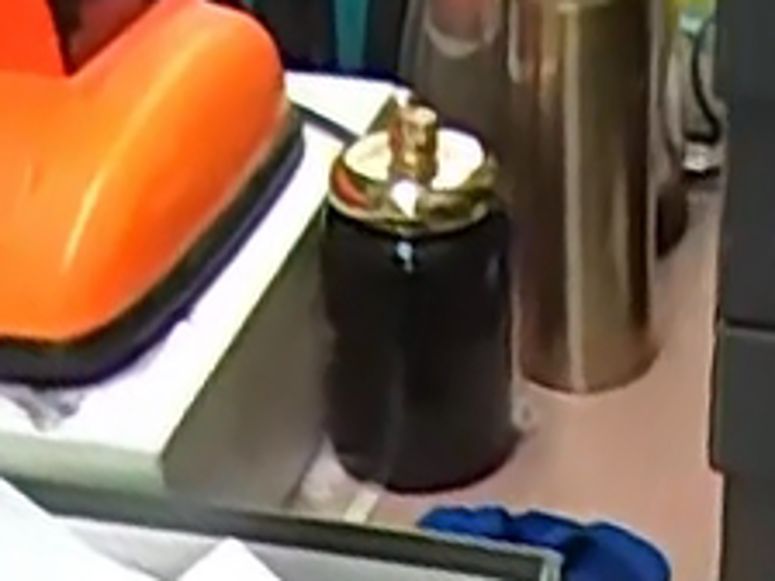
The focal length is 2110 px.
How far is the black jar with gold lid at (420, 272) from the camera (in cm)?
88.6
